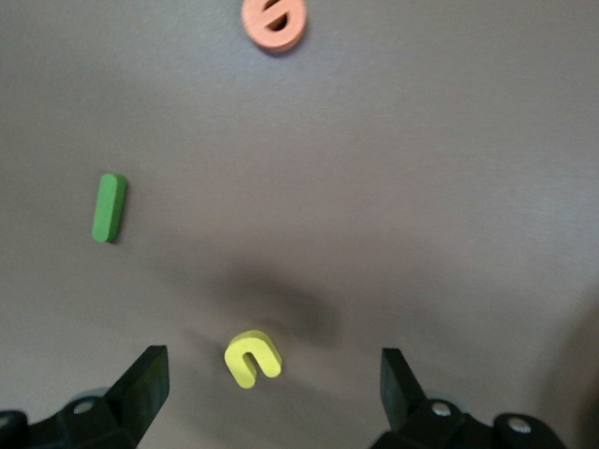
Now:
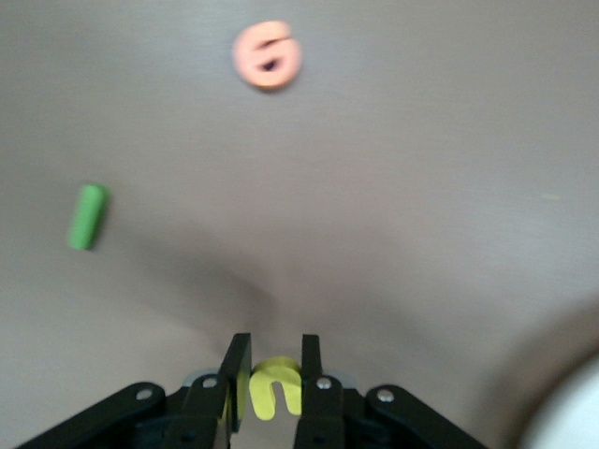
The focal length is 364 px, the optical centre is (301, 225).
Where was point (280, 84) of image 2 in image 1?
[289, 44]
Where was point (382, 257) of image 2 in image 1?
[419, 219]
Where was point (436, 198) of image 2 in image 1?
[473, 148]
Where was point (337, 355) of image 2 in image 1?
[382, 331]
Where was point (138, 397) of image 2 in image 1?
on the gripper
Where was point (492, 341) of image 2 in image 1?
[554, 301]
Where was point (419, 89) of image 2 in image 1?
[441, 29]
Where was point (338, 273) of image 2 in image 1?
[373, 241]
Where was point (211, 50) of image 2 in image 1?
[215, 19]
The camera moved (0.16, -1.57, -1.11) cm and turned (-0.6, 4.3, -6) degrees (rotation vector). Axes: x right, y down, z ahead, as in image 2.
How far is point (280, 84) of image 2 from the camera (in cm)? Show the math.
In image 1: (289, 44)
Lens distortion: small
Without the rotation = (289, 44) rotated by (0.6, -4.3, 6) degrees = (281, 37)
Parallax in y = 37 - 84 = -47 px
Pixels from centre = 37 - 225 = -188 px
Depth = (focal length · move down - pixels from centre · move ahead) / parallax = (364 · (-1.57) - (-188) · (-1.11)) / (-47) = (-571.48 - 208.68) / (-47) = -780.16 / (-47) = 16.6 cm
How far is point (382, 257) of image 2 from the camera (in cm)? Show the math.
In image 1: (419, 219)
Lens distortion: small
Without the rotation = (419, 219) rotated by (0.6, -4.3, 6) degrees = (390, 226)
Parallax in y = 226 - 257 = -31 px
Pixels from centre = 226 - 225 = 1 px
Depth = (focal length · move down - pixels from centre · move ahead) / parallax = (364 · (-1.57) - 1 · (-1.11)) / (-31) = (-571.48 - (-1.11)) / (-31) = -570.37 / (-31) = 18.4 cm
